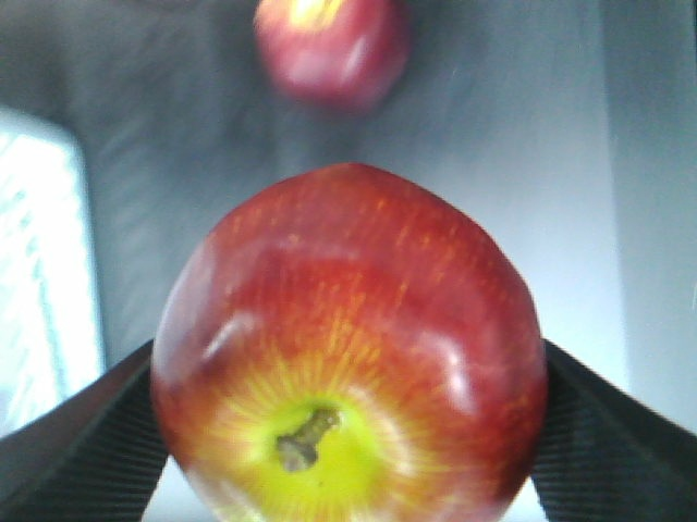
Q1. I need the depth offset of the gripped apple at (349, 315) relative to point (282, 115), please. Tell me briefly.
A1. Close to -0.260 metres.

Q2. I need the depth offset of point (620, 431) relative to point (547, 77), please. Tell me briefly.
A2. Close to -0.232 metres.

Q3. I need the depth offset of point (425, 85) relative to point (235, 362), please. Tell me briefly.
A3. Close to 0.239 metres.

